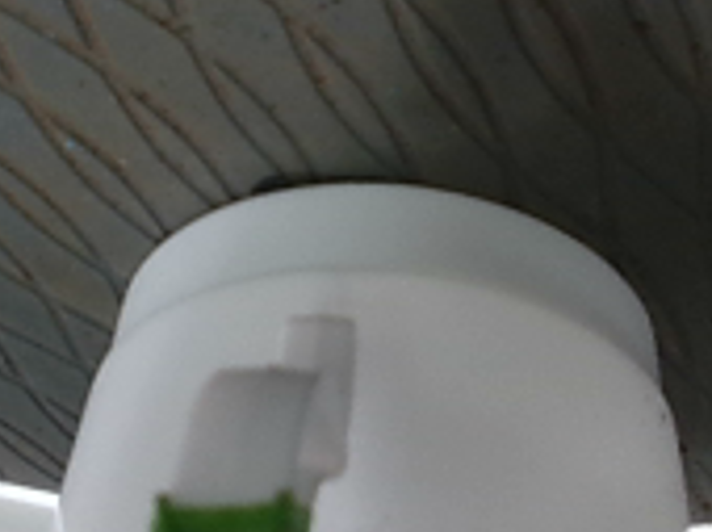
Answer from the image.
Measure how far point (x=345, y=299) and point (x=425, y=98) are from each other. (in centimeters) Leave out the unit. 2.1
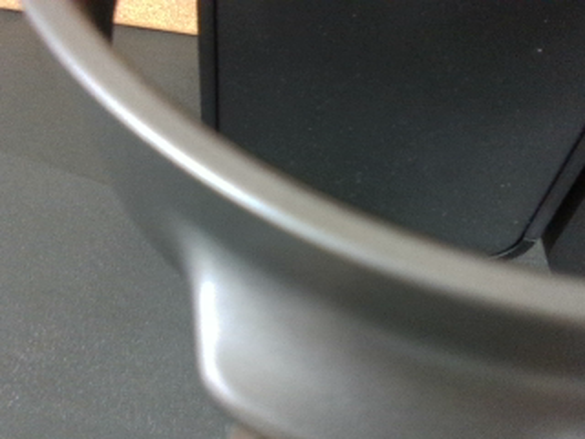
Measure how far point (x=95, y=249) and point (x=481, y=26) are from each other. (in centimeters) Leave out the unit. 25.9
